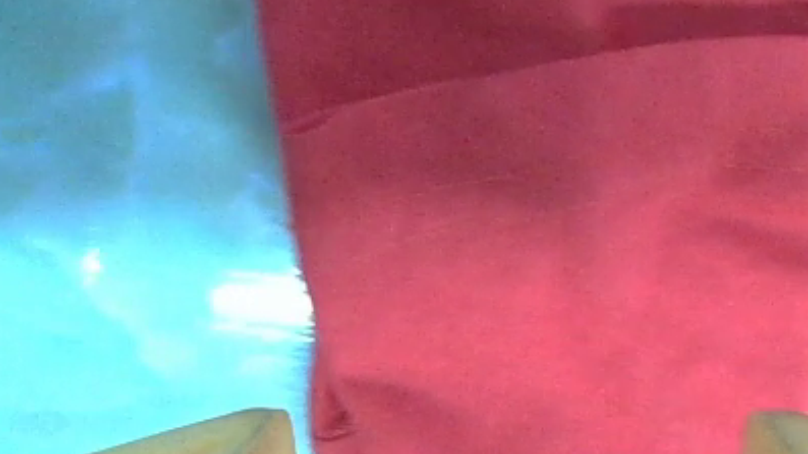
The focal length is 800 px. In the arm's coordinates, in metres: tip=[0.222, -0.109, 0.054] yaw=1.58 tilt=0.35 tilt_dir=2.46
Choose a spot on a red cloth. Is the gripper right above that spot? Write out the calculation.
Red cloth: pixel (670, 273)
Spot straight below the gripper: (460, 263)
Gap right in the image: about 0.037 m
Gap up in the image: about -0.003 m
Image right, in the arm's axes = (cos(yaw), sin(yaw)) = (cos(1.58), sin(1.58)) = (-0.009, 1.000)
Image up, in the arm's axes = (-sin(yaw), cos(yaw)) = (-1.000, -0.009)
Move = gap right * image right + gap up * image up = 0.037 * (-0.009, 1.000) + (-0.003) * (-1.000, -0.009) = (0.003, 0.037) m
Target = tip + move = (0.222, -0.109) + (0.003, 0.037) = (0.225, -0.072) m
Distance to move = sqrt(0.003^2 + 0.037^2) = 0.037 m
Lined up (within 0.02 m)? 0.037 >= 0.02, so no
